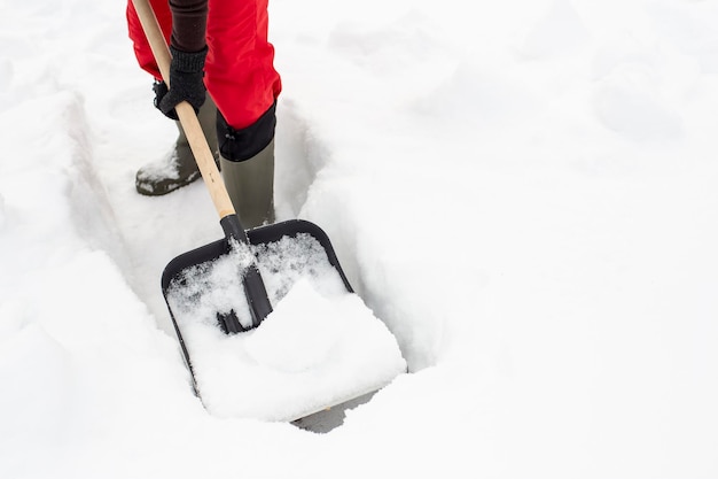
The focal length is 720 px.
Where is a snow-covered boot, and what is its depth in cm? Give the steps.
Position in the image: (178, 159)
Endpoints: (147, 194), (216, 107)
Apparent span = √((216 - 147)² + (194 - 107)²) = 111 px
Actual span ≈ 27.2 cm
Depth = focal length × actual span / apparent span = 720 × 27.2 / 111 = 176.4 cm
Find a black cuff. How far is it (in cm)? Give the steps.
Position in the image: (246, 137)
Endpoints: (219, 148), (275, 123)
Apparent span = √((275 - 219)² + (148 - 123)²) = 61 px
Actual span ≈ 12.5 cm
Depth = focal length × actual span / apparent span = 720 × 12.5 / 61 = 147.5 cm
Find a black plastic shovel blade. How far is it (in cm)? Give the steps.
Position in the image: (226, 249)
Endpoints: (164, 298), (322, 231)
Apparent span = √((322 - 164)² + (298 - 231)²) = 172 px
Actual span ≈ 33.1 cm
Depth = focal length × actual span / apparent span = 720 × 33.1 / 172 = 138.6 cm
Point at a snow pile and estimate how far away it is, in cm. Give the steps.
Position in the image: (286, 341)
Endpoints: (169, 302), (405, 369)
Apparent span = √((405 - 169)² + (369 - 302)²) = 245 px
Actual span ≈ 42.1 cm
Depth = focal length × actual span / apparent span = 720 × 42.1 / 245 = 123.7 cm
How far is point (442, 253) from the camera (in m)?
1.316
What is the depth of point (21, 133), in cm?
163.7
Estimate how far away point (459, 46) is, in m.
1.970
